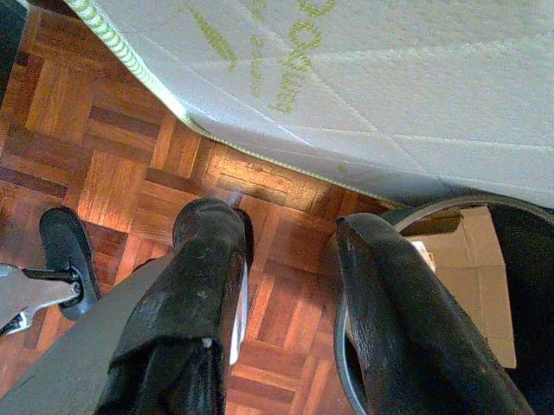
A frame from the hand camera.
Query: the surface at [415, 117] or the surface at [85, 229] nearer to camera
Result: The surface at [415, 117]
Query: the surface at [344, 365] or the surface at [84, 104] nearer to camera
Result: The surface at [344, 365]
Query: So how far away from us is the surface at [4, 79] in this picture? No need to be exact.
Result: 61 centimetres
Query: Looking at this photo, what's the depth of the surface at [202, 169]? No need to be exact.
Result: 65 centimetres
